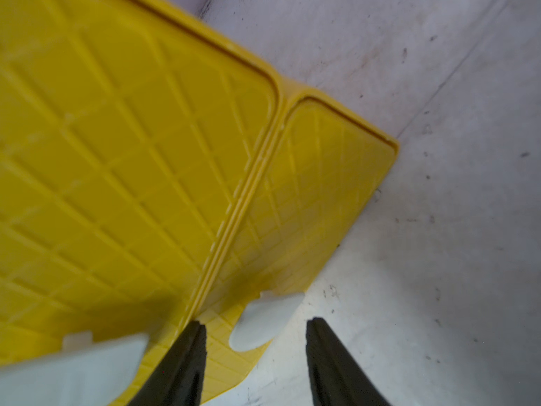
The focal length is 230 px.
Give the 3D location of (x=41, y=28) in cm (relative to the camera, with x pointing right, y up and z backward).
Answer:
(-3.5, 2.5, -3.2)

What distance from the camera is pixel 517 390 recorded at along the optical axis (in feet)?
0.279

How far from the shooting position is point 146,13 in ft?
0.127

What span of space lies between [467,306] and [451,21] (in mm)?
108

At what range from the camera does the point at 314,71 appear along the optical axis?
0.507 feet

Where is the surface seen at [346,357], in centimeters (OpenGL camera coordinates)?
(2.3, -4.4, -7.5)

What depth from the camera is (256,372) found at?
176mm

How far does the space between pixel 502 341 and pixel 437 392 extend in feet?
0.102

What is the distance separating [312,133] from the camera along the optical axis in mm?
73

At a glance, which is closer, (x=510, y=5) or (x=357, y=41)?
(x=510, y=5)

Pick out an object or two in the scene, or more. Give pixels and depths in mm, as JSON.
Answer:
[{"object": "lowest drawer", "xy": [320, 192], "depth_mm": 94}]

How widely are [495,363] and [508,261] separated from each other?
3.3 centimetres

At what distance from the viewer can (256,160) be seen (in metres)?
0.066

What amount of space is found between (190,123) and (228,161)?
1.4 centimetres

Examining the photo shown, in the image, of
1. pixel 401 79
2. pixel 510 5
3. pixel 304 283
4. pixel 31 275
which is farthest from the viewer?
pixel 304 283

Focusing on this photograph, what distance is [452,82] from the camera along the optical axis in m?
0.102

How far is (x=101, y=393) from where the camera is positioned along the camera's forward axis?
0.068 metres

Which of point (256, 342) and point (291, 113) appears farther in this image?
point (256, 342)
